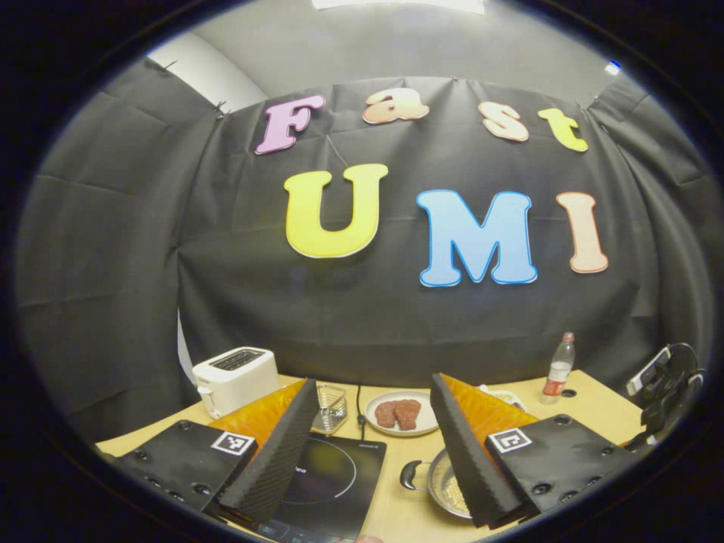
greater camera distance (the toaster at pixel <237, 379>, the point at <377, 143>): The point at <377, 143>.
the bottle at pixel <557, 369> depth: 42.1 cm.
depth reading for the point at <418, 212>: 71.1 cm.
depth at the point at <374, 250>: 73.0 cm.
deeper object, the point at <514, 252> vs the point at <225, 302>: The point at <225, 302>.
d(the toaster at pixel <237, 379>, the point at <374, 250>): 55.7 cm.
